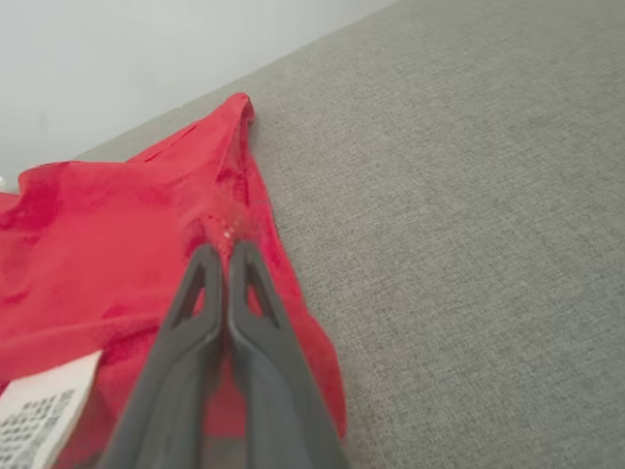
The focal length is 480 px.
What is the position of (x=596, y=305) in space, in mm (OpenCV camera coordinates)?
(88, 22, 159)

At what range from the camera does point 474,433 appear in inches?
5.52

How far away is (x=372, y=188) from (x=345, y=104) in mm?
88

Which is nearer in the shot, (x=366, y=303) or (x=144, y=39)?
(x=366, y=303)

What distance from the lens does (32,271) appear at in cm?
24.3

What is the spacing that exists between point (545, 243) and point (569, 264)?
1.2 centimetres

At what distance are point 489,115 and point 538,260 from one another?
94mm

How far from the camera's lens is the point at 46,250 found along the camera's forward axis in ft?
0.84

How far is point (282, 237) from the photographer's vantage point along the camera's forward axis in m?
0.21

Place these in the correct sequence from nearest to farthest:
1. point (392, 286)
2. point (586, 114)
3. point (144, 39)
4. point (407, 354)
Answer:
point (407, 354), point (392, 286), point (586, 114), point (144, 39)

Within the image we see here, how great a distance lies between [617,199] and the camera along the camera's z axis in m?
0.19

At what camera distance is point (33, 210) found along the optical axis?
28.0cm

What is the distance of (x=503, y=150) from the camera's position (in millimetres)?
221

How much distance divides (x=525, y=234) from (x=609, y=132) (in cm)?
6.9

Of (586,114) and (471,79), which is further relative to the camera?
(471,79)

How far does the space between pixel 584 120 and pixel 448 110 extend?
0.198 feet

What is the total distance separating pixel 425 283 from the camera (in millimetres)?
179

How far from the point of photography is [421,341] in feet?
0.54

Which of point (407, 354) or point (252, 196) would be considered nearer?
point (407, 354)

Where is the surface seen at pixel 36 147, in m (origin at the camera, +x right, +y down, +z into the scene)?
(-0.328, -0.105, 0.528)

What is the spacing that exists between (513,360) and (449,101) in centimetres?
15.5

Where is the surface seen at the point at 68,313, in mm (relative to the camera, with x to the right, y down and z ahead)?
(-112, 36, 204)

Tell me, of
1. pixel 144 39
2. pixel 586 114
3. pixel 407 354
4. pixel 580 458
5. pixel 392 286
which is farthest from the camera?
pixel 144 39
